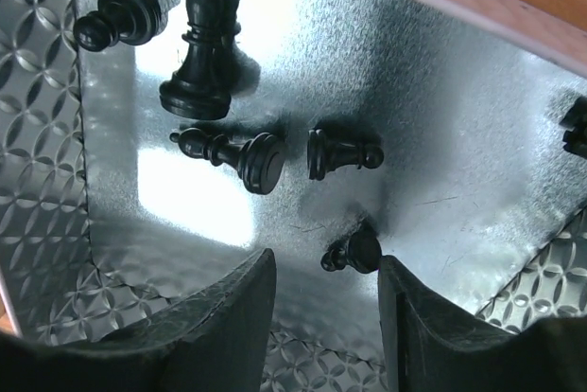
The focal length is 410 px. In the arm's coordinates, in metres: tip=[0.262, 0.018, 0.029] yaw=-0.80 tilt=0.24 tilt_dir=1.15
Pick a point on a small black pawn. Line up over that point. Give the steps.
Small black pawn: pixel (353, 251)
Going straight down, the gripper lands at: (329, 236)
Gap right in the image ≈ 0.010 m
Gap up in the image ≈ 0.002 m
Image right, in the arm's axes = (cos(yaw), sin(yaw)) = (cos(-0.80), sin(-0.80)) = (0.697, -0.717)
Image up, in the arm's axes = (-sin(yaw), cos(yaw)) = (0.717, 0.697)
Move = gap right * image right + gap up * image up = 0.010 * (0.697, -0.717) + 0.002 * (0.717, 0.697) = (0.008, -0.006) m
Goal = tip + move = (0.262, 0.018) + (0.008, -0.006) = (0.270, 0.012) m
Distance to move = sqrt(0.008^2 + (-0.006)^2) = 0.010 m
Lined up already (within 0.02 m)? 0.010 < 0.02, so yes
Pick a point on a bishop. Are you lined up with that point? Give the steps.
Bishop: pixel (233, 154)
Going straight down, the gripper lands at: (329, 236)
Gap right in the image ≈ -0.028 m
Gap up in the image ≈ 0.041 m
Image right, in the arm's axes = (cos(yaw), sin(yaw)) = (cos(-0.80), sin(-0.80)) = (0.697, -0.717)
Image up, in the arm's axes = (-sin(yaw), cos(yaw)) = (0.717, 0.697)
Move = gap right * image right + gap up * image up = -0.028 * (0.697, -0.717) + 0.041 * (0.717, 0.697) = (0.010, 0.049) m
Goal = tip + move = (0.262, 0.018) + (0.010, 0.049) = (0.272, 0.067) m
Distance to move = sqrt(0.010^2 + 0.049^2) = 0.050 m
Lined up (within 0.02 m)? 0.050 >= 0.02, so no
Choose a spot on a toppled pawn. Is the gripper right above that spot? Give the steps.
Toppled pawn: pixel (124, 19)
Going straight down, the gripper lands at: (329, 236)
Gap right in the image ≈ -0.051 m
Gap up in the image ≈ 0.081 m
Image right, in the arm's axes = (cos(yaw), sin(yaw)) = (cos(-0.80), sin(-0.80)) = (0.697, -0.717)
Image up, in the arm's axes = (-sin(yaw), cos(yaw)) = (0.717, 0.697)
Move = gap right * image right + gap up * image up = -0.051 * (0.697, -0.717) + 0.081 * (0.717, 0.697) = (0.023, 0.093) m
Goal = tip + move = (0.262, 0.018) + (0.023, 0.093) = (0.285, 0.111) m
Distance to move = sqrt(0.023^2 + 0.093^2) = 0.096 m
Lined up (within 0.02 m)? 0.096 >= 0.02, so no
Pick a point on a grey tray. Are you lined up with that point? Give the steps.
Grey tray: pixel (20, 175)
Going straight down, the gripper lands at: (329, 236)
Gap right in the image ≈ -0.086 m
Gap up in the image ≈ 0.044 m
Image right, in the arm's axes = (cos(yaw), sin(yaw)) = (cos(-0.80), sin(-0.80)) = (0.697, -0.717)
Image up, in the arm's axes = (-sin(yaw), cos(yaw)) = (0.717, 0.697)
Move = gap right * image right + gap up * image up = -0.086 * (0.697, -0.717) + 0.044 * (0.717, 0.697) = (-0.028, 0.092) m
Goal = tip + move = (0.262, 0.018) + (-0.028, 0.092) = (0.234, 0.110) m
Distance to move = sqrt((-0.028)^2 + 0.092^2) = 0.096 m
Lined up (within 0.02 m)? 0.096 >= 0.02, so no
